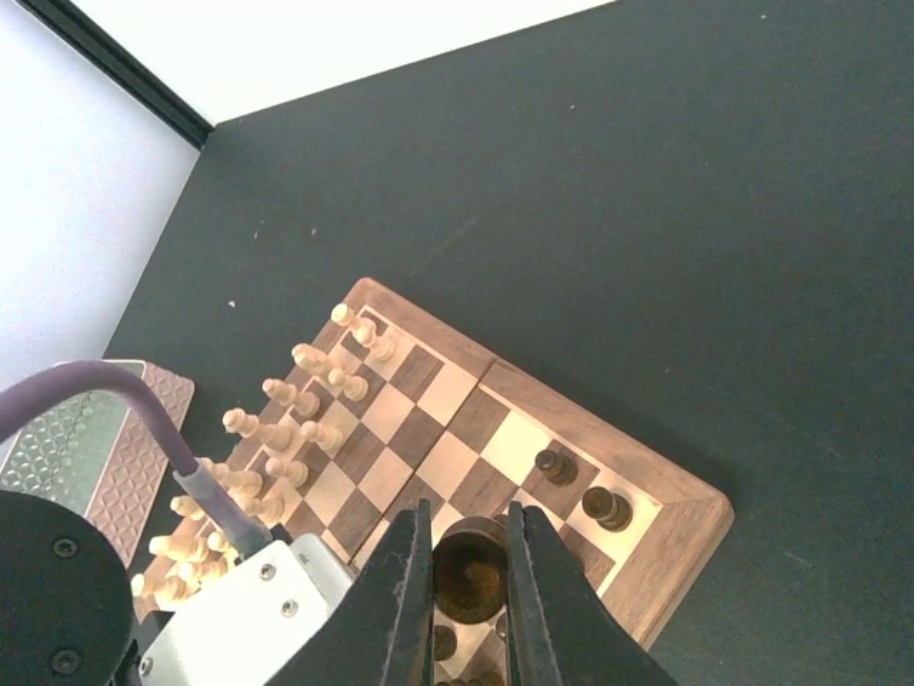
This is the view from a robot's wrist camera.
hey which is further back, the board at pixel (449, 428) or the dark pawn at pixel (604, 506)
The board.
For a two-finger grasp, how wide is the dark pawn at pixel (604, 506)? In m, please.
0.015m.
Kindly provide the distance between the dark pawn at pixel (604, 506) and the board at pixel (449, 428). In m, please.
0.111m.
